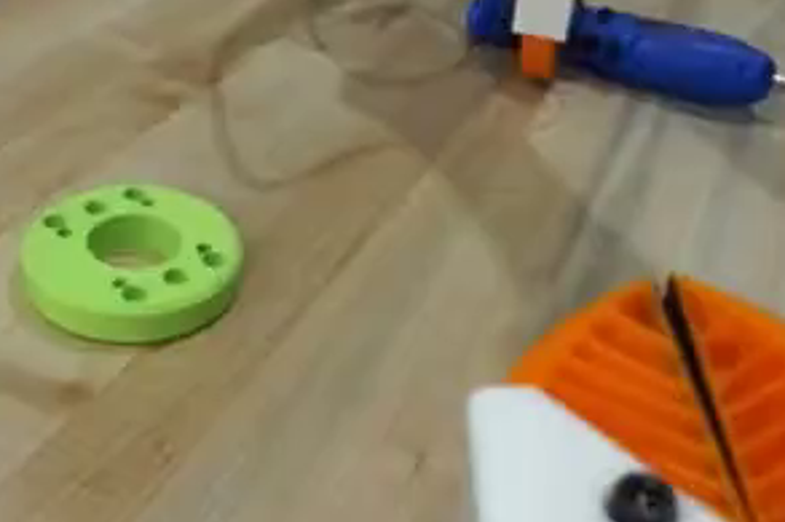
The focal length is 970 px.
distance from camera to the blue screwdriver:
24.6 in
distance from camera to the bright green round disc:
16.6 in
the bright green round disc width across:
3.4 in
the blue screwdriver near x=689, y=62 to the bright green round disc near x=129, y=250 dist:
15.0 in
